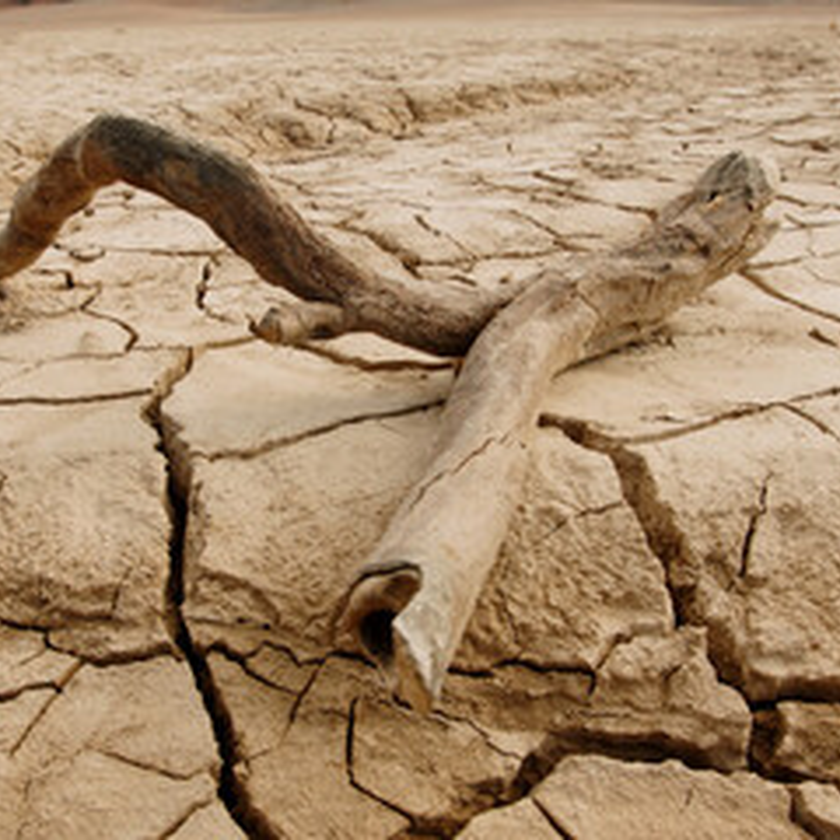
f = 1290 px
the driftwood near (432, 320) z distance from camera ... 0.837 metres
